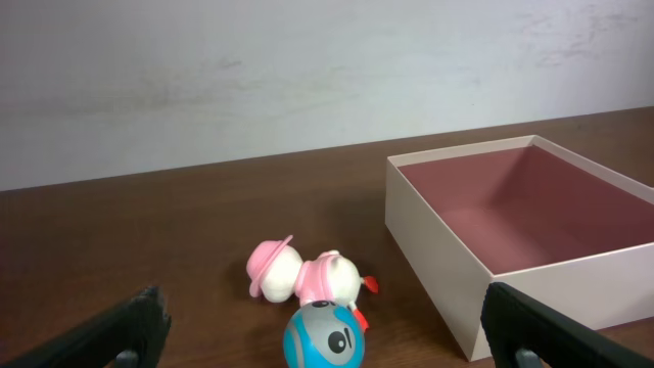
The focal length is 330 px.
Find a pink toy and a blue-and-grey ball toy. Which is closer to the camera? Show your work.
Pink toy: at (323, 279), depth ≈ 28.4 cm
Blue-and-grey ball toy: at (323, 333), depth ≈ 22.0 cm
Compare the depths: 22.0 < 28.4
Answer: blue-and-grey ball toy
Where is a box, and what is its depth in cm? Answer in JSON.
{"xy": [512, 214], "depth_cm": 41.3}
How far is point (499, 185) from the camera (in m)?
0.42
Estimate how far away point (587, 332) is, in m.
0.06
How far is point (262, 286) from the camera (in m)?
0.30
